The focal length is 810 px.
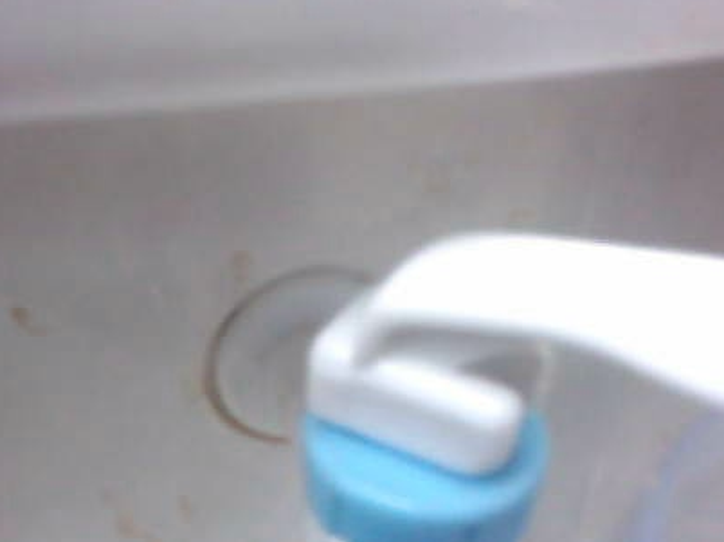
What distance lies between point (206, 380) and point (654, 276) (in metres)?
0.079

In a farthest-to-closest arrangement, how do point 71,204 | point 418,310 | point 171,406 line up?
point 171,406
point 71,204
point 418,310

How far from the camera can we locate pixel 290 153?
0.379 feet

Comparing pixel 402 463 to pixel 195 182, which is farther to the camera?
pixel 195 182

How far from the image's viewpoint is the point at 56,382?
0.118 metres

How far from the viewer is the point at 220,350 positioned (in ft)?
0.413

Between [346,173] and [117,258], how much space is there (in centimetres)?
3.5

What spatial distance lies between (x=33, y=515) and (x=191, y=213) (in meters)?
0.059

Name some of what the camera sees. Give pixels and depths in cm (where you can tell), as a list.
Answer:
- cold water outlet (425, 490)
- vertical switch (620, 328): 6.5 cm

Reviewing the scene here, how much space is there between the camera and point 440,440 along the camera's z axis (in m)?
0.076

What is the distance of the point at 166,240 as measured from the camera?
0.372 feet

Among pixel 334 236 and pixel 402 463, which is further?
pixel 334 236

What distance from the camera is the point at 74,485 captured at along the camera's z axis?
5.07 inches

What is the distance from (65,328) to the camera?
0.376 feet

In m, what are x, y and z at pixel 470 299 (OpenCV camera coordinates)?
(0.009, 0.002, 0.071)

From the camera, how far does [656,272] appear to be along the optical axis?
0.220ft

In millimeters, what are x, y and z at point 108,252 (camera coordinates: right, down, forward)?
(-35, -3, 111)

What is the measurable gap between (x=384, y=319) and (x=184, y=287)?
0.052 m
